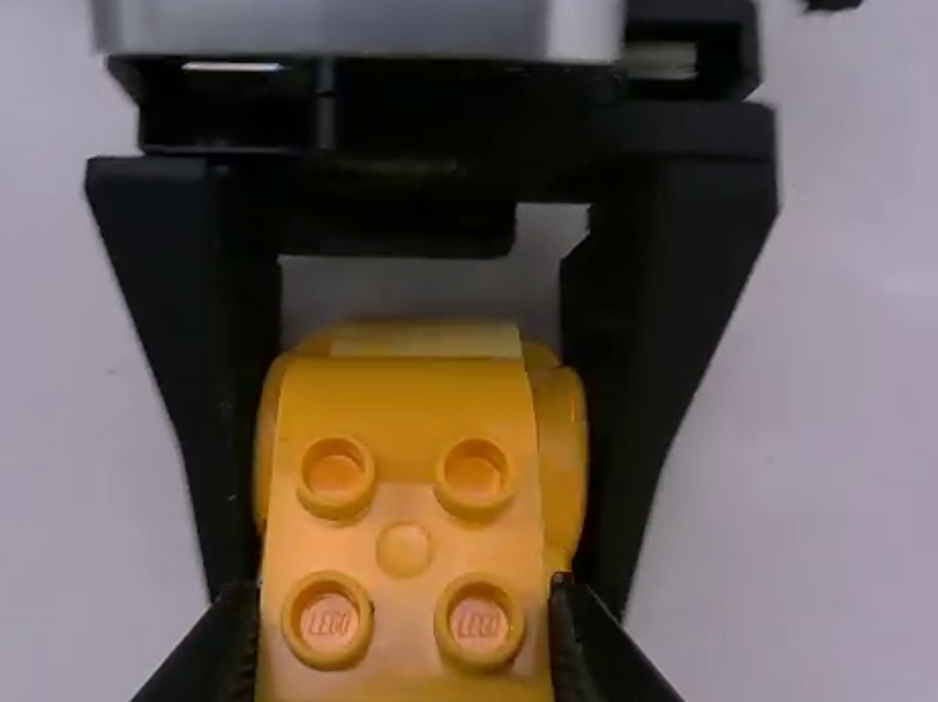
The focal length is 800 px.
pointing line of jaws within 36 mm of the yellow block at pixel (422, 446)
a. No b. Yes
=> b. Yes
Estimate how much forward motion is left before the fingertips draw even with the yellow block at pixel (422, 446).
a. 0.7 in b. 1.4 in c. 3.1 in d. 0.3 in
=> d. 0.3 in
